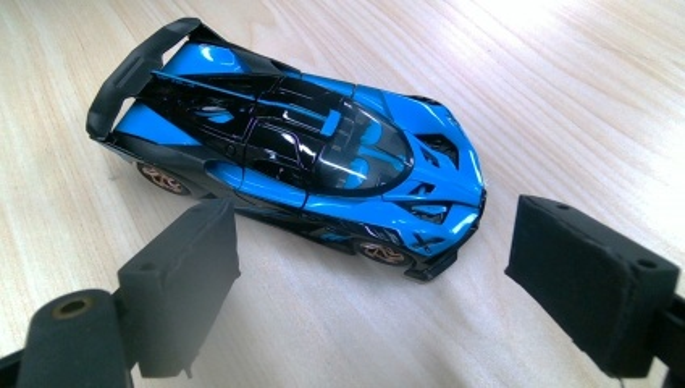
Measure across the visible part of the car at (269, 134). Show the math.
Real size: about 14.5 cm
Opposite edges: (111, 78), (482, 210)
Size in pixels = sqrt((482 - 111)^2 + (210 - 78)^2) = 394 px
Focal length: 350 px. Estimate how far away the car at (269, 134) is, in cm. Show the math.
Distance from the camera = focal length * real size / size in pixels = 350 * 14.5 / 394 = 12.9 cm
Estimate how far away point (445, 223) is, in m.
0.120
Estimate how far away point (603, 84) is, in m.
0.185
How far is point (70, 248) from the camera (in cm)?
13.5
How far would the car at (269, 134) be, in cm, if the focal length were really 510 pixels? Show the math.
Distance from the camera = focal length * real size / size in pixels = 510 * 14.5 / 394 = 18.8 cm
